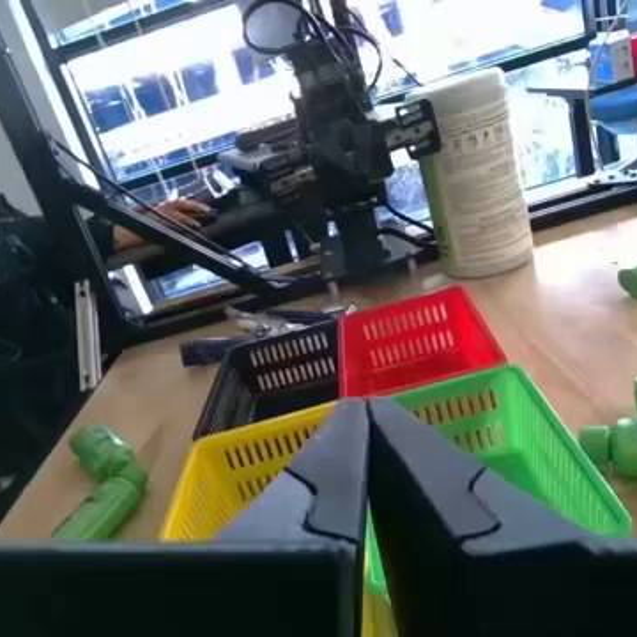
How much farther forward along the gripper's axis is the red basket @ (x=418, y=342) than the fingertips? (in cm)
I'd say 38.2 centimeters.
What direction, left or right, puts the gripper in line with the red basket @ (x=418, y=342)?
Right.
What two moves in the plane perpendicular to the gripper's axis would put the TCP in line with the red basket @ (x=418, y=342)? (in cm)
Shift 7.9 centimeters to the right and 14.6 centimeters down.
